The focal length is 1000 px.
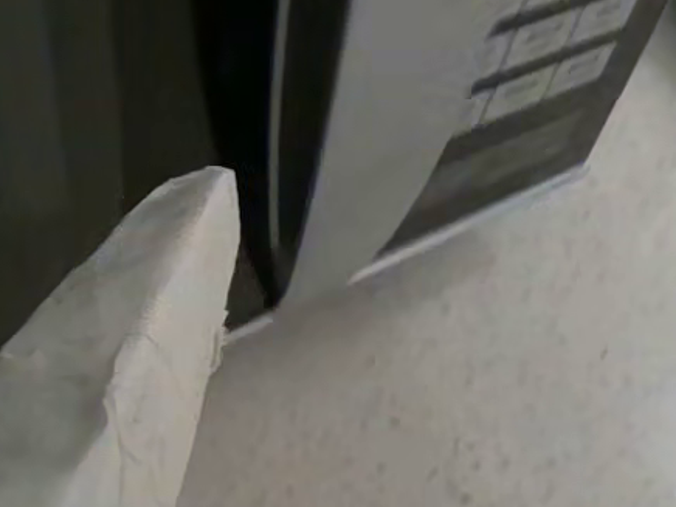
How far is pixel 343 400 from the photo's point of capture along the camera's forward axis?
0.948 ft

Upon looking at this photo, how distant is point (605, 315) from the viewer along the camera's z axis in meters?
0.324

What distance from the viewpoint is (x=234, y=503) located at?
26.9cm

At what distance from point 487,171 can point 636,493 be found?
0.109m

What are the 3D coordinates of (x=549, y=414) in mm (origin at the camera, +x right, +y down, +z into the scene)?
(65, 49, 300)

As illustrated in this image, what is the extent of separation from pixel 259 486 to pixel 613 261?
14.5 cm

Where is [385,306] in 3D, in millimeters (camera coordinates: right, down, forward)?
(15, 16, 309)

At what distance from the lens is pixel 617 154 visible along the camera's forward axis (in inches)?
14.33

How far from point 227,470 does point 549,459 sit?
3.69 inches

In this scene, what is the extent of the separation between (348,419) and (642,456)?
93mm

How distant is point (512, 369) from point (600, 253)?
0.060 meters

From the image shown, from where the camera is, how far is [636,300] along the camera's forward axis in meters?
0.329

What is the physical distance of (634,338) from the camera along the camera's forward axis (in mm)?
321

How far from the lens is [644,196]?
355 mm

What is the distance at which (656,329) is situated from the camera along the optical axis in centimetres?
32.5

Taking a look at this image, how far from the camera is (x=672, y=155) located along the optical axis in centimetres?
36.9

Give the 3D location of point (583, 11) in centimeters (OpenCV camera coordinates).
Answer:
(5.9, -5.8, 23.2)
